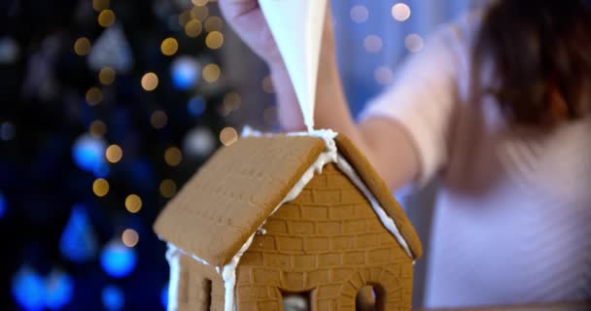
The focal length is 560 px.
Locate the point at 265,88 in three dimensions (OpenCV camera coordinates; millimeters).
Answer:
(-116, -261, 2178)

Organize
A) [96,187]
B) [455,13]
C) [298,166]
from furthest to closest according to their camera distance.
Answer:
[455,13] → [96,187] → [298,166]

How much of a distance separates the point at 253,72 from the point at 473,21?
1.14 m

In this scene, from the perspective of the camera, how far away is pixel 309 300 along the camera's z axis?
423 millimetres

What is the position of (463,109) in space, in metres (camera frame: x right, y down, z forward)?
(0.34, -0.09, 1.13)

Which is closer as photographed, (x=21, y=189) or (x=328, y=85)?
(x=328, y=85)

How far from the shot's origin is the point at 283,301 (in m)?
0.43

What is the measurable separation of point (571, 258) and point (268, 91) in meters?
1.40

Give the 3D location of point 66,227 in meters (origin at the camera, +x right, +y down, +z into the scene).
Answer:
(-0.67, 0.21, 1.63)

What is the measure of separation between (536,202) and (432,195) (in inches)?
39.7

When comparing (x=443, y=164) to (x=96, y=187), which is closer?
(x=443, y=164)

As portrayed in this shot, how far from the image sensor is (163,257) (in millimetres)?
1626

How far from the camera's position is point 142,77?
1586 mm

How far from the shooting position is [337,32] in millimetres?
2084

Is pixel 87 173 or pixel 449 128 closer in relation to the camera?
pixel 449 128

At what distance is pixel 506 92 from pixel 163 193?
97 centimetres

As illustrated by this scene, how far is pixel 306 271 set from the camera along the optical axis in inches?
16.1

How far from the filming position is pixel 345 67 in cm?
211

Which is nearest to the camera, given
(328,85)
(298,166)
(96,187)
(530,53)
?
(298,166)

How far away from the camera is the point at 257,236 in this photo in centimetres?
40

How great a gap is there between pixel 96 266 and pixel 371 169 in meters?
1.40

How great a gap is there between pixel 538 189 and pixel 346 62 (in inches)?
46.2

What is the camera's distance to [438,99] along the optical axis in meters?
1.10
